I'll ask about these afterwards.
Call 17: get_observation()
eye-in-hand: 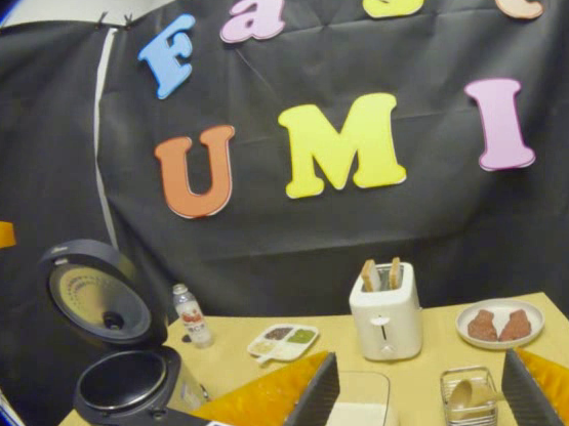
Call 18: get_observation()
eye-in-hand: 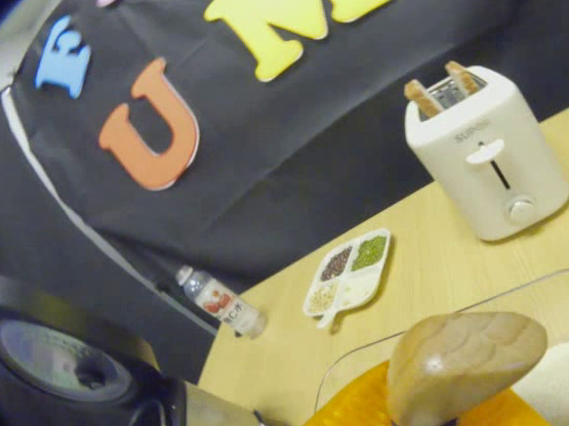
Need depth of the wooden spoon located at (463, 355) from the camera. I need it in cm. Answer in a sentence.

The wooden spoon located at (463, 355) lies at roughly 6.2 cm from the camera.

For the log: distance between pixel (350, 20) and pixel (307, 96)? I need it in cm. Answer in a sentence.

In the real scene, pixel (350, 20) and pixel (307, 96) are separated by 19.4 cm, point to point.

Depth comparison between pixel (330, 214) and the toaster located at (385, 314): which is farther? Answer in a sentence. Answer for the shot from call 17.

Checking pixel (330, 214) against the toaster located at (385, 314), the farther from the camera turns out to be pixel (330, 214).

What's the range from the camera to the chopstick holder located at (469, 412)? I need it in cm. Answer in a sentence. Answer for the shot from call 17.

Seen from the camera, the chopstick holder located at (469, 412) lies at a depth of 29.4 cm.

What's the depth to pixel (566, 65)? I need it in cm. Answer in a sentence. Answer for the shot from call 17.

The distance from the camera to pixel (566, 65) is 65.2 cm.

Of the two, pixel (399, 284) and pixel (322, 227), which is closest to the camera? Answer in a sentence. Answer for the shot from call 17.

Weighing pixel (399, 284) against pixel (322, 227) for camera distance, the nearer is pixel (399, 284).

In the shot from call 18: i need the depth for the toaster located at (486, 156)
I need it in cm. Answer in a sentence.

The camera sees the toaster located at (486, 156) at a depth of 23.8 cm.

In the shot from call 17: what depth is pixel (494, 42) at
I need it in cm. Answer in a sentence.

Pixel (494, 42) is at a depth of 74.9 cm.

